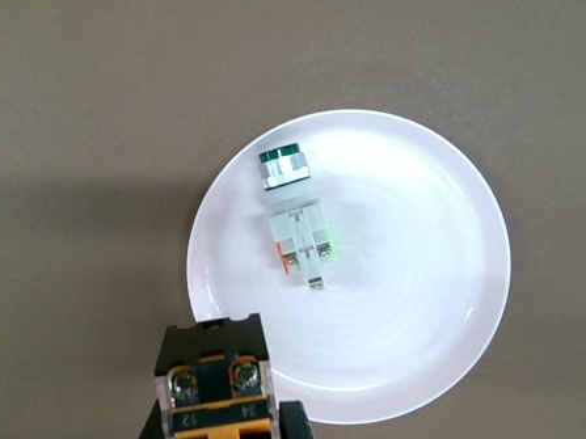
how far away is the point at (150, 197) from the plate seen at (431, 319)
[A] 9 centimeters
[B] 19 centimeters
[B] 19 centimeters

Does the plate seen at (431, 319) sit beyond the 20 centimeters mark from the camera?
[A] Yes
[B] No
[A] Yes

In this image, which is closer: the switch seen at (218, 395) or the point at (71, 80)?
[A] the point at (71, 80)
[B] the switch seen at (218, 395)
[B] the switch seen at (218, 395)

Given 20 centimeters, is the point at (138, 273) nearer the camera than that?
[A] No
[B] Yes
[A] No

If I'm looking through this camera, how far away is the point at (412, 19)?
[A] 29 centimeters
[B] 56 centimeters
[A] 29 centimeters

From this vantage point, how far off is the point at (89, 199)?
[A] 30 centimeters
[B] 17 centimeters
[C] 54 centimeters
[A] 30 centimeters

